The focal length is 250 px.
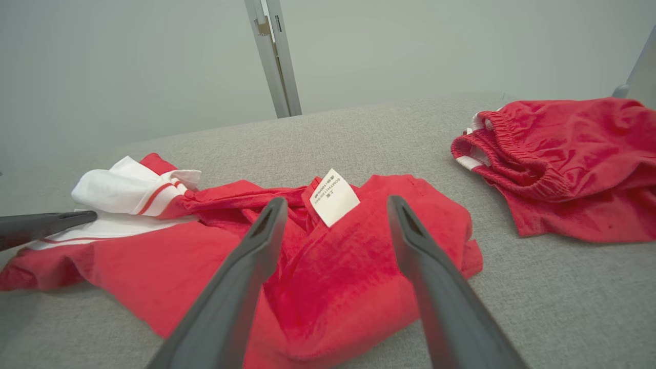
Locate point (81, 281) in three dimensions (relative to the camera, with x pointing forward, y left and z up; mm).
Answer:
(208, 211, -83)

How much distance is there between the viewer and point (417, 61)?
672 millimetres

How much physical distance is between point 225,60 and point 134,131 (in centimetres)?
36.5

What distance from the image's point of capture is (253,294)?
0.07 metres

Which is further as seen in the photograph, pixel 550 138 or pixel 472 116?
pixel 472 116

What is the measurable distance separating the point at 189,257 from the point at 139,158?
30.7 cm

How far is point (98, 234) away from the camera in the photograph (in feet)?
0.76

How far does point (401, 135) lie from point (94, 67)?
0.80 m

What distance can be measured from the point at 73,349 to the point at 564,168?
38.3 centimetres

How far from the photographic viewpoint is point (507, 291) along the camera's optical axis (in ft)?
0.54

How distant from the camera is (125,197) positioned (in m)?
0.22

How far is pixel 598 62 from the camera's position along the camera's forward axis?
0.68m

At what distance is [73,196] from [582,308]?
1.419ft

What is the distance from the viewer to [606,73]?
0.70 metres

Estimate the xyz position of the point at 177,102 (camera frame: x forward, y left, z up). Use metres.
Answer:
(0.703, 0.422, 0.230)

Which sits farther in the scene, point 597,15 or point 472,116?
point 597,15

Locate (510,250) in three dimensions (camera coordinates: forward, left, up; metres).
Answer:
(0.185, -0.136, -0.049)

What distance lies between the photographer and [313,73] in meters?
0.68

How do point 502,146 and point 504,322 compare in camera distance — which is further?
point 502,146

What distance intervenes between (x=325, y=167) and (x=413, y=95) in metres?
0.56

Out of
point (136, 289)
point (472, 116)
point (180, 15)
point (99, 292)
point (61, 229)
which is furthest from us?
point (180, 15)

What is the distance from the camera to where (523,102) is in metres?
0.26

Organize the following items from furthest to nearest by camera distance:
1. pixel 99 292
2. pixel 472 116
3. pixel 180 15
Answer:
pixel 180 15 → pixel 472 116 → pixel 99 292
